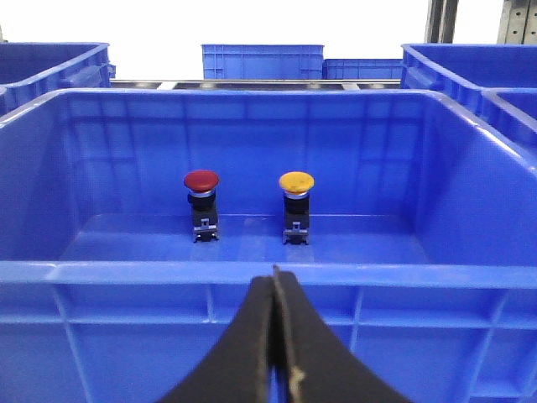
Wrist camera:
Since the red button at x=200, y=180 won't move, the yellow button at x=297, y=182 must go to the left in the image to meet it.
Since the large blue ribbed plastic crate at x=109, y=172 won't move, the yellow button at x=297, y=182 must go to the left in the image to meet it.
